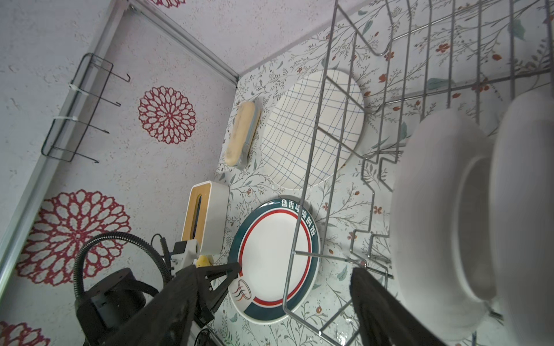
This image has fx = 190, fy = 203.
In the image, the sideways direction away from the dish rack at x=376, y=157 for the gripper is left.
If the robot picked up the plate at x=262, y=242, it would carry it to the dish rack at x=376, y=157 by moving it to the right in the frame.
Along the image's vertical axis, the plate at x=262, y=242 is displaced from the dish rack at x=376, y=157 in this direction: down.
